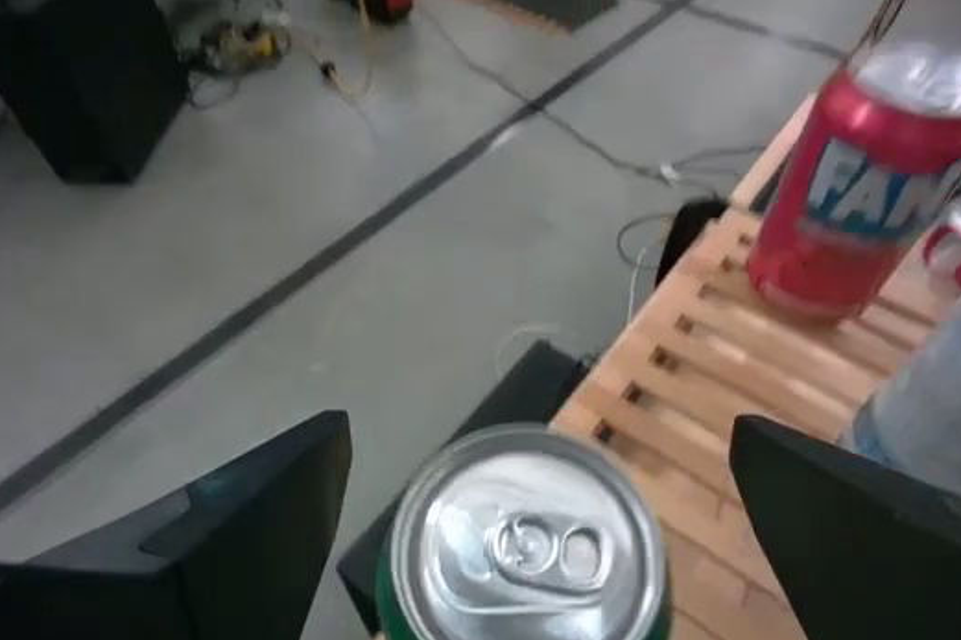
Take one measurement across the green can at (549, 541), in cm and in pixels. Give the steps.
Physical size ≈ 5.6 cm
Edge pixels: (382, 541), (661, 541)
Apparent size = 661 - 382 = 279 px
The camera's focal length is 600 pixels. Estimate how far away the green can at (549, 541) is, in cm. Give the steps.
Depth = focal length * physical size / apparent size = 600 * 5.6 / 279 = 12.0 cm
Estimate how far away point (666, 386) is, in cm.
28.8
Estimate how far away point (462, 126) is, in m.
2.154
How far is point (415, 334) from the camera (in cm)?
157.2
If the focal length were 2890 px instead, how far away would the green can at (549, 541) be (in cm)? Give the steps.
Depth = focal length * physical size / apparent size = 2890 * 5.6 / 279 = 58.0 cm
